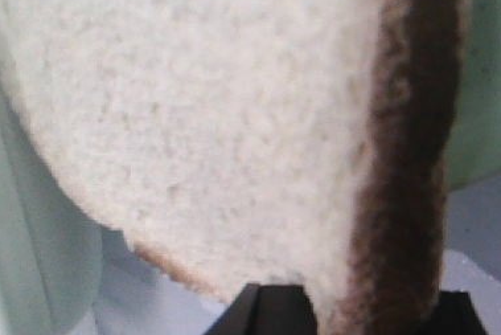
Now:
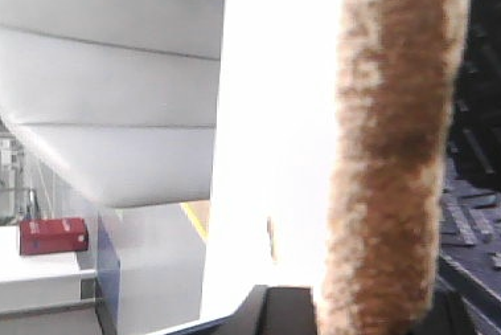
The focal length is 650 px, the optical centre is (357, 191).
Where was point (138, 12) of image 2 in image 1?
out of view
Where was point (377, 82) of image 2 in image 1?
moved
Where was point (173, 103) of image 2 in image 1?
out of view
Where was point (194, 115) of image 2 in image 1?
out of view
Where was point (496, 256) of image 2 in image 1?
out of view
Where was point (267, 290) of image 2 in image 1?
on the gripper
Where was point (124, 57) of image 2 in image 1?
out of view
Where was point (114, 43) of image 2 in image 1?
out of view
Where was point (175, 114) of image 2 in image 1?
out of view
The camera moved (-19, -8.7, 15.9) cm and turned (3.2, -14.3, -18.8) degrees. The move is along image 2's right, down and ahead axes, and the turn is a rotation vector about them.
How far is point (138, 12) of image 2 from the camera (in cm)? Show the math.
In image 1: out of view, so can't triangulate
Depth ≈ 104.9 cm
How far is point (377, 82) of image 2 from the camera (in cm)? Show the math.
In image 1: it moved, so can't triangulate
Depth ≈ 7.7 cm
